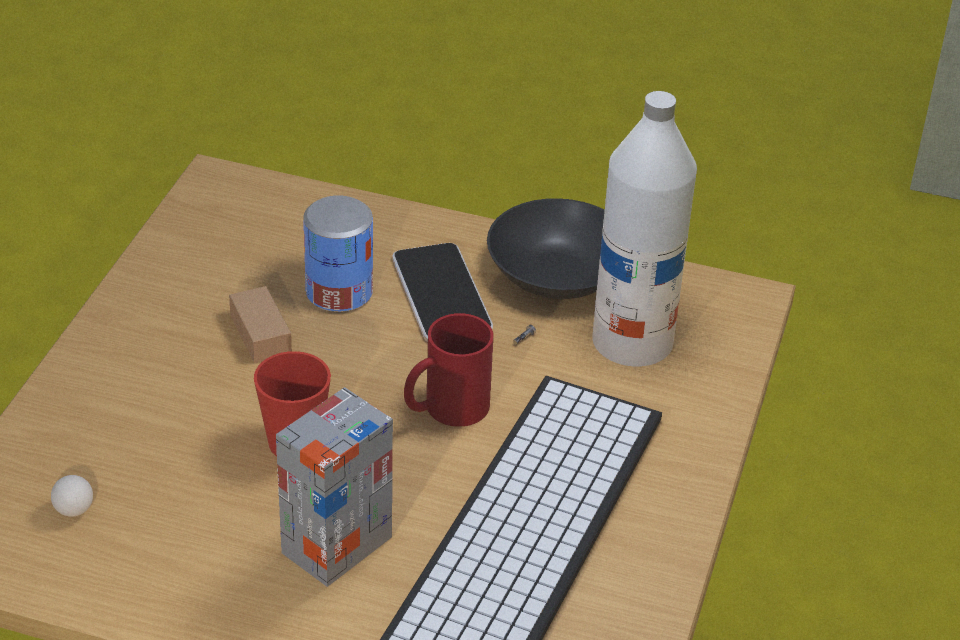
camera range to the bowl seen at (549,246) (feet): 7
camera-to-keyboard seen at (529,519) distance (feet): 6
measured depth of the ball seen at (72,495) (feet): 6
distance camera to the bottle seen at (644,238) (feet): 6
